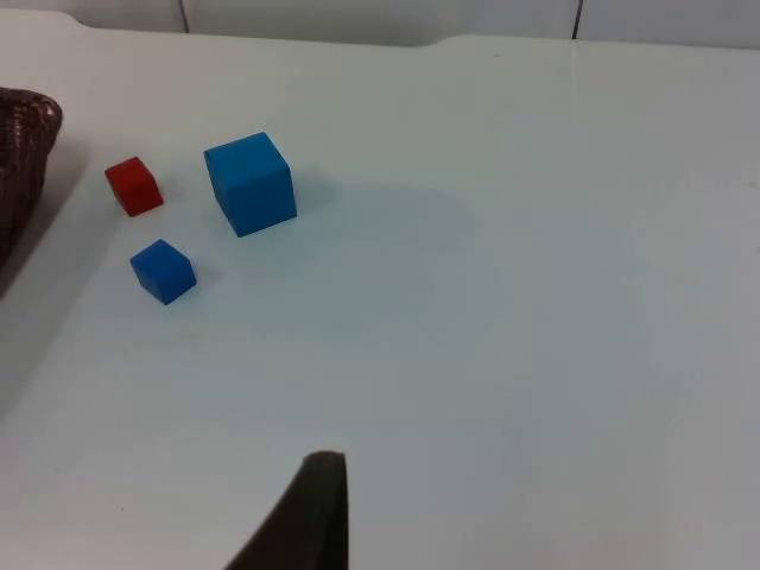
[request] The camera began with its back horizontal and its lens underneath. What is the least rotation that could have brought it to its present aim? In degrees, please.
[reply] 42°
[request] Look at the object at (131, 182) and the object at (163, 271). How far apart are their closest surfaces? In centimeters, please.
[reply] 7.0 cm
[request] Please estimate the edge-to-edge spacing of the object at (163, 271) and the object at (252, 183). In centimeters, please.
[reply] 4.6 cm
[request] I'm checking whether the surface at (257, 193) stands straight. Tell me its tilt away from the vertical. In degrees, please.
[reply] 4°
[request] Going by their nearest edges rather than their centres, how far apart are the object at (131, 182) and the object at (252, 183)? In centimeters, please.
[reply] 4.9 cm
